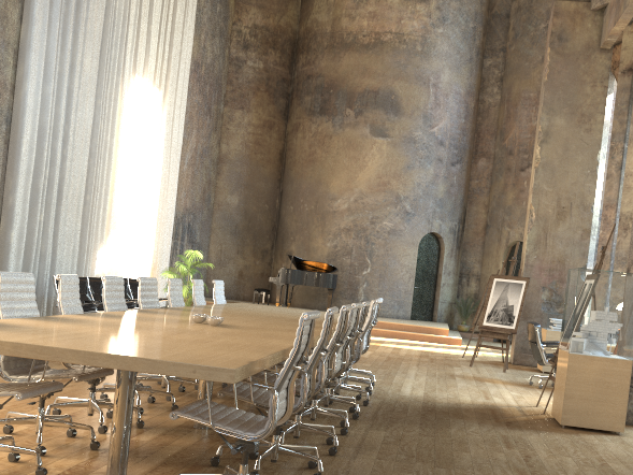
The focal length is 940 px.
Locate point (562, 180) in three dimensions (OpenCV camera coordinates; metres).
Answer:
(4.34, -1.00, 16.79)

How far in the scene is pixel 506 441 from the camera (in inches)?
306

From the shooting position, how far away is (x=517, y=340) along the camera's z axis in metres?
16.7

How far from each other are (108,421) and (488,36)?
20869 millimetres

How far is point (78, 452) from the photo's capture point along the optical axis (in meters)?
5.53

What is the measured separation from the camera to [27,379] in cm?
543

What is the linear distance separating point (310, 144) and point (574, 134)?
9086mm

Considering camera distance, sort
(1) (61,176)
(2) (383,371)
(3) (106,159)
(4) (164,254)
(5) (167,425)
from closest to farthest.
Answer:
1. (5) (167,425)
2. (2) (383,371)
3. (1) (61,176)
4. (3) (106,159)
5. (4) (164,254)

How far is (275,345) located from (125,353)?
1499mm

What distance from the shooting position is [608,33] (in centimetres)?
1598

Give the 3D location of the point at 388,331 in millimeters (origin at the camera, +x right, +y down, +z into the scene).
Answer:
(1606, 2106, 20990)

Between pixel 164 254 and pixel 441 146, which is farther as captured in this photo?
pixel 441 146

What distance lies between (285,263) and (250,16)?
21.1 feet

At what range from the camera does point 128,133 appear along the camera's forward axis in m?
17.0

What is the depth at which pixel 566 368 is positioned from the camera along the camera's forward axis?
898cm

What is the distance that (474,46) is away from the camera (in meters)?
24.8

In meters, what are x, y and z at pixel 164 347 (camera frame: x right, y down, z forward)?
(-0.76, 0.55, 4.68)

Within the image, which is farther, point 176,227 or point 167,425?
point 176,227

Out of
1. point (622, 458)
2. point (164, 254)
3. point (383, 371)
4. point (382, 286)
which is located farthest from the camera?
point (382, 286)

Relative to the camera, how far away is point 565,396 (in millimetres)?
8955

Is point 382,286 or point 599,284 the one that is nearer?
point 382,286

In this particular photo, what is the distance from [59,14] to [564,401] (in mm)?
8946

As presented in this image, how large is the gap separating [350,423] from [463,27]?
1837 centimetres
